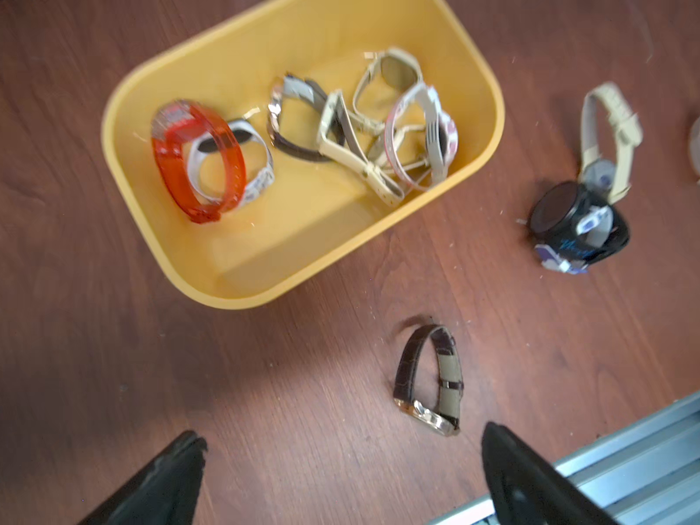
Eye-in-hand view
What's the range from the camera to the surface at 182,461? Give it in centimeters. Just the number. 7.9
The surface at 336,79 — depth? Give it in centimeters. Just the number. 26.5
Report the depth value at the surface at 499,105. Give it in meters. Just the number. 0.201
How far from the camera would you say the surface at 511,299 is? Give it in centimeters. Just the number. 24.9
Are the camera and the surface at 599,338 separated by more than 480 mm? No
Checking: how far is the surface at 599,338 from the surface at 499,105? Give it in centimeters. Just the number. 19.9
